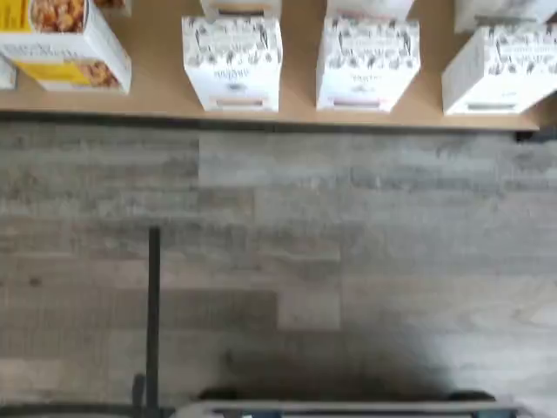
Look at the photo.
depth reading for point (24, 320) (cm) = 88.0
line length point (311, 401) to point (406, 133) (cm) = 47.9
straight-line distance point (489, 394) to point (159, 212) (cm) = 60.2
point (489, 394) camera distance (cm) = 80.2
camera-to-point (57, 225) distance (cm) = 89.6
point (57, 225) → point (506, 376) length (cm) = 79.2
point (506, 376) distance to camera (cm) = 87.2
